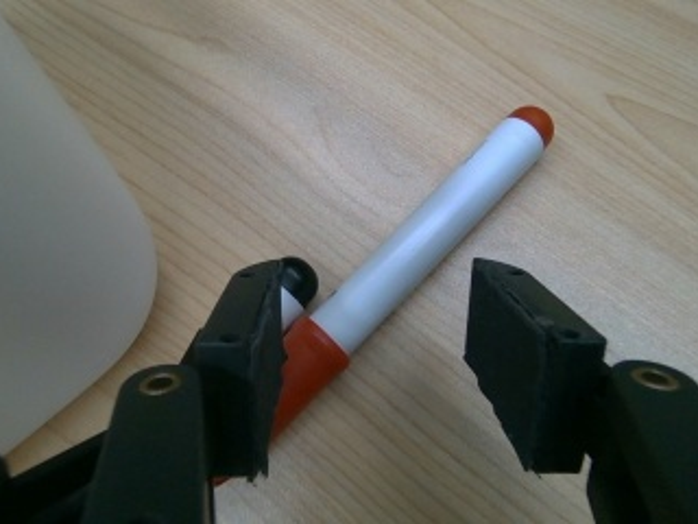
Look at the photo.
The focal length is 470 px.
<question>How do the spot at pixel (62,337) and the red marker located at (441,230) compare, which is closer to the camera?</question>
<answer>spot at pixel (62,337)</answer>
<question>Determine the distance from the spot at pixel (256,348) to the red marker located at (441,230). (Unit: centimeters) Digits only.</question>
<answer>7.0</answer>
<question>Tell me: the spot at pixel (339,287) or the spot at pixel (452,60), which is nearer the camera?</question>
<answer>spot at pixel (339,287)</answer>
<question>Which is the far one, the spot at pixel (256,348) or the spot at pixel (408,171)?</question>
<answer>spot at pixel (408,171)</answer>
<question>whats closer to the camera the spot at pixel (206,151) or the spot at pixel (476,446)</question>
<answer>spot at pixel (476,446)</answer>
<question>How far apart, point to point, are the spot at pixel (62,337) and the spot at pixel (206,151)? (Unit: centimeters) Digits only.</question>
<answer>7.7</answer>
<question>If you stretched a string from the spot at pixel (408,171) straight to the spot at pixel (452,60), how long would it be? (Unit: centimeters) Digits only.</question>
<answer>4.5</answer>
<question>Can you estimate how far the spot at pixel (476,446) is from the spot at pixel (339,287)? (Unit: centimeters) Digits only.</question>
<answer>5.3</answer>
